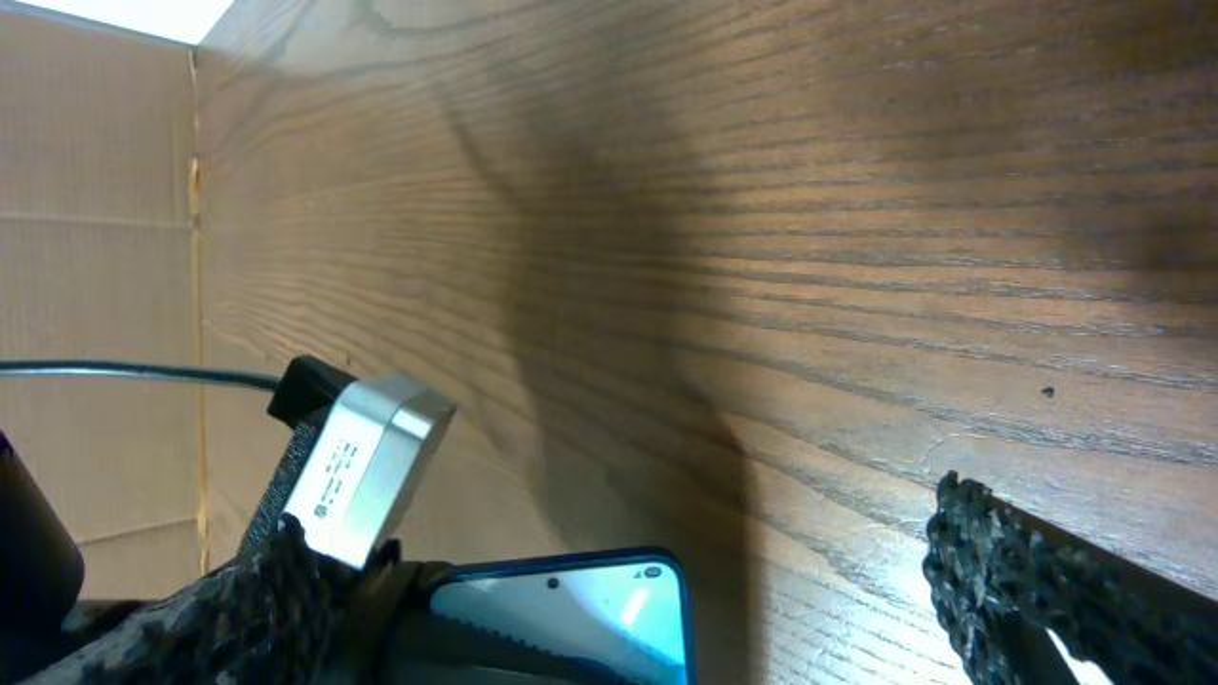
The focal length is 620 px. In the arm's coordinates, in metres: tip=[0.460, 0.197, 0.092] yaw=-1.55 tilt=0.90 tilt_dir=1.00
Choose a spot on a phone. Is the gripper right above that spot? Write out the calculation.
Phone: at (594, 607)
Where the gripper would land: (875, 481)
Gap right in the picture: about -0.061 m
Gap up in the picture: about -0.039 m
Picture right, in the arm's axes = (cos(yaw), sin(yaw)) = (cos(-1.55), sin(-1.55)) = (0.021, -1.000)
Picture up, in the arm's axes = (-sin(yaw), cos(yaw)) = (1.000, 0.021)
Move = gap right * picture right + gap up * picture up = -0.061 * (0.021, -1.000) + (-0.039) * (1.000, 0.021) = (-0.040, 0.060) m
New position = tip + move = (0.460, 0.197) + (-0.040, 0.060) = (0.420, 0.257) m
Distance to move = sqrt((-0.040)^2 + 0.060^2) = 0.072 m
Lined up (within 0.02 m)? 0.072 >= 0.02, so no
